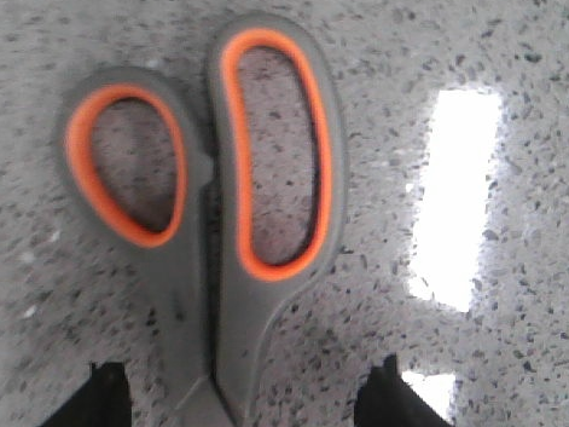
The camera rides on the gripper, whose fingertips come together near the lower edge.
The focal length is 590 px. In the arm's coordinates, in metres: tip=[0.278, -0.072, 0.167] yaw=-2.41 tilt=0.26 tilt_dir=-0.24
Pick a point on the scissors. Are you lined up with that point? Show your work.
Scissors: at (222, 275)
Where the gripper would land: (266, 341)
Gap right in the image ≈ -0.013 m
Gap up in the image ≈ 0.017 m
Image right, in the arm's axes = (cos(yaw), sin(yaw)) = (cos(-2.41), sin(-2.41)) = (-0.744, -0.668)
Image up, in the arm's axes = (-sin(yaw), cos(yaw)) = (0.668, -0.744)
Move = gap right · image right + gap up · image up = -0.013 · (-0.744, -0.668) + 0.017 · (0.668, -0.744) = (0.021, -0.004) m
Goal = tip + move = (0.278, -0.072) + (0.021, -0.004) = (0.299, -0.076) m
Distance to move = √(0.021² + (-0.004)²) = 0.021 m
Lined up (within 0.02 m)? 0.021 ≥ 0.02, so no
